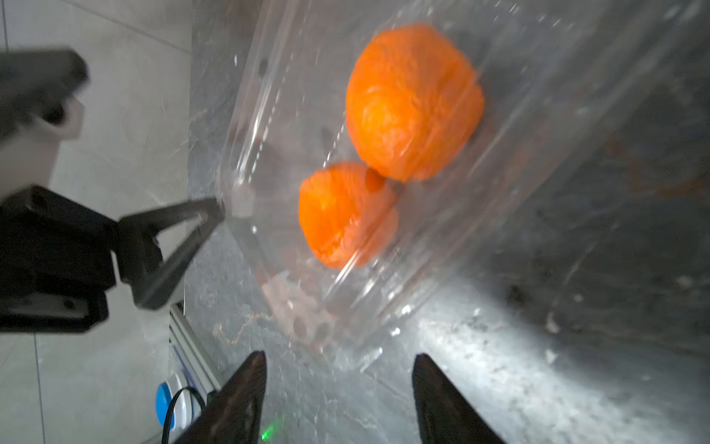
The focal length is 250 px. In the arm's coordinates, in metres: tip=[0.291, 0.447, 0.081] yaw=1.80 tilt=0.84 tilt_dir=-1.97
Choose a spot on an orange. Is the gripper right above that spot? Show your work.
Orange: at (415, 100)
Where the gripper would land: (419, 316)
Offset right in the picture ≈ 0.017 m
Offset up in the picture ≈ 0.096 m
Picture right, in the arm's axes = (cos(yaw), sin(yaw)) = (cos(1.80), sin(1.80)) = (-0.227, 0.974)
Picture up, in the arm's axes = (-sin(yaw), cos(yaw)) = (-0.974, -0.227)
Move = offset right * picture right + offset up * picture up = 0.017 * (-0.227, 0.974) + 0.096 * (-0.974, -0.227) = (-0.097, -0.005) m
Target = tip + move = (0.291, 0.447) + (-0.097, -0.005) = (0.194, 0.442) m
Distance to move = sqrt((-0.097)^2 + (-0.005)^2) = 0.097 m
Lined up (within 0.02 m)? 0.097 >= 0.02, so no
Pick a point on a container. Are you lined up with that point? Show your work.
Container: at (568, 62)
Where the gripper would land: (419, 316)
Offset right in the picture ≈ 0.063 m
Offset up in the picture ≈ 0.110 m
Picture right, in the arm's axes = (cos(yaw), sin(yaw)) = (cos(1.80), sin(1.80)) = (-0.227, 0.974)
Picture up, in the arm's axes = (-sin(yaw), cos(yaw)) = (-0.974, -0.227)
Move = offset right * picture right + offset up * picture up = 0.063 * (-0.227, 0.974) + 0.110 * (-0.974, -0.227) = (-0.121, 0.036) m
Target = tip + move = (0.291, 0.447) + (-0.121, 0.036) = (0.170, 0.483) m
Distance to move = sqrt((-0.121)^2 + 0.036^2) = 0.126 m
Lined up (within 0.02 m)? 0.126 >= 0.02, so no
